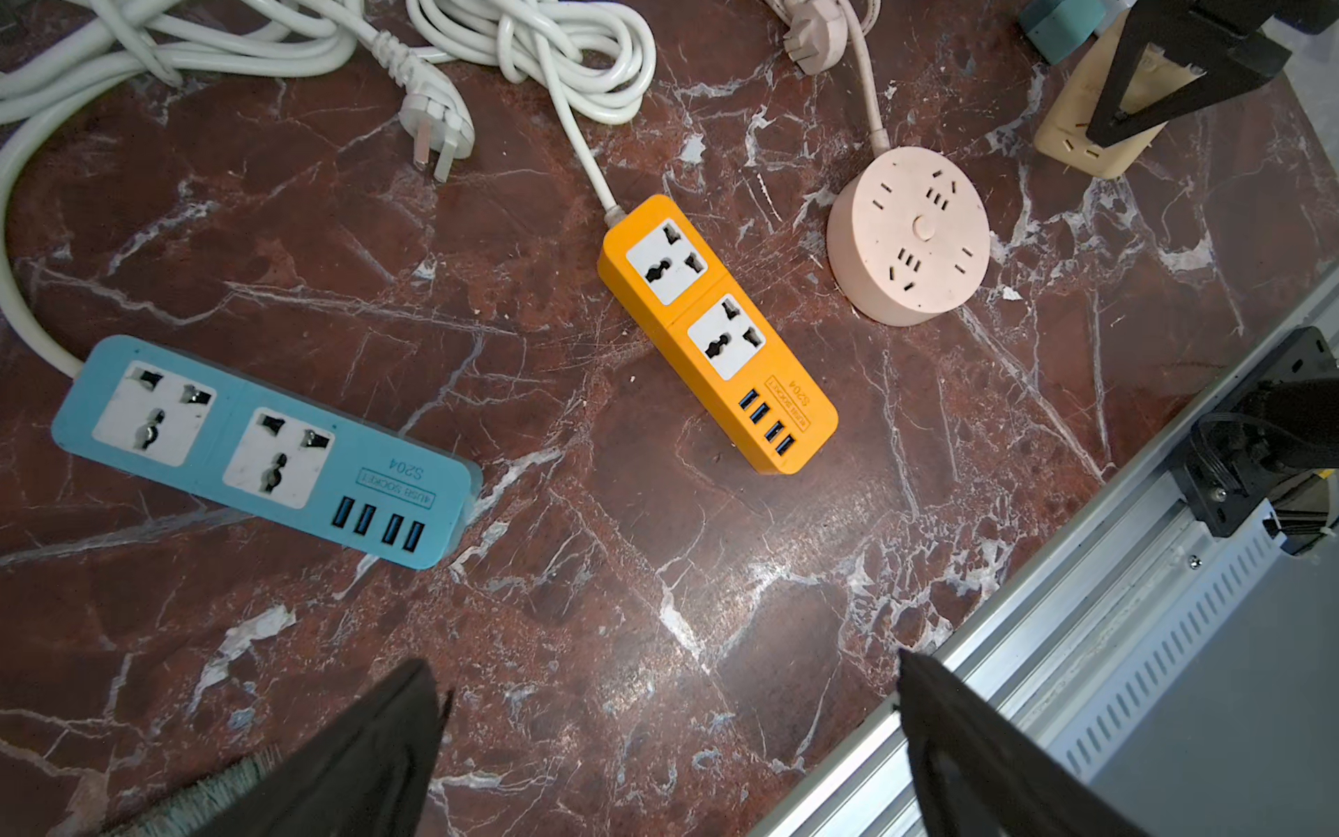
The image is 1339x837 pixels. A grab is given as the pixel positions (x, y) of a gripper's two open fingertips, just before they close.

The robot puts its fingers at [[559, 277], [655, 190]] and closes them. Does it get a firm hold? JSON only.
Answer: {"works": false, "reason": "slips"}

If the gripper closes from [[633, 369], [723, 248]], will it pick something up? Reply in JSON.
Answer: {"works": true}

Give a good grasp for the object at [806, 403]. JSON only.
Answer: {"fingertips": [[684, 425], [748, 287]]}

